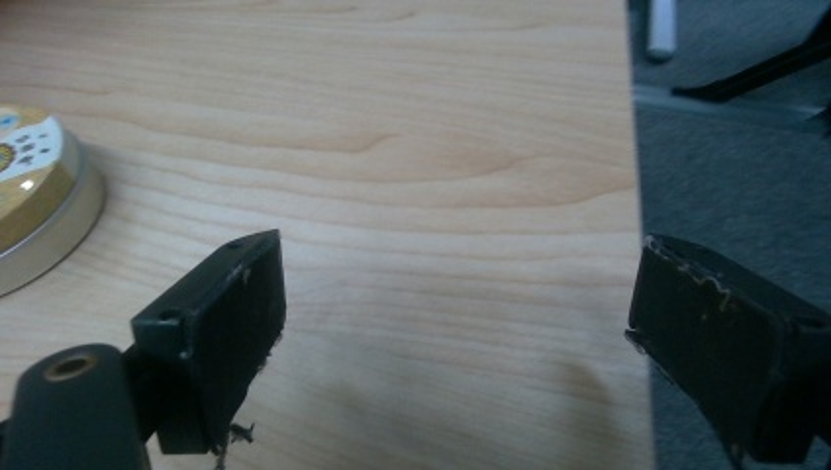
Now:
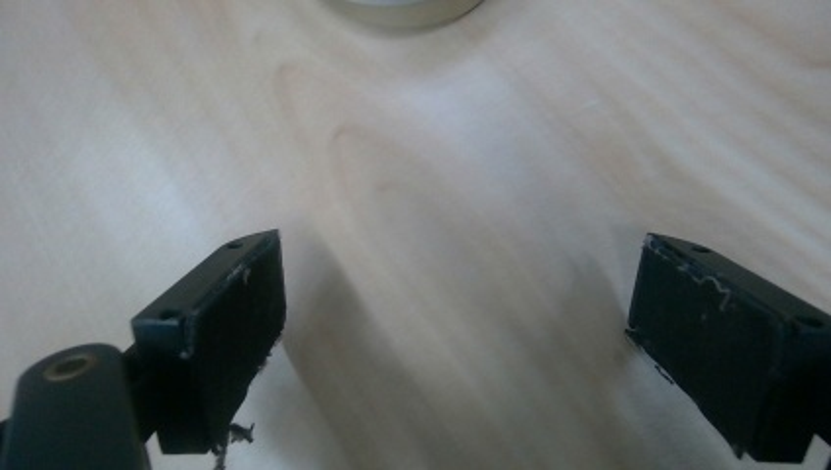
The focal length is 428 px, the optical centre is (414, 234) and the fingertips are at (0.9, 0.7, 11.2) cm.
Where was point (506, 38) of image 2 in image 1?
[118, 249]
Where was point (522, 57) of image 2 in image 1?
[141, 256]
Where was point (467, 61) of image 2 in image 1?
[88, 284]
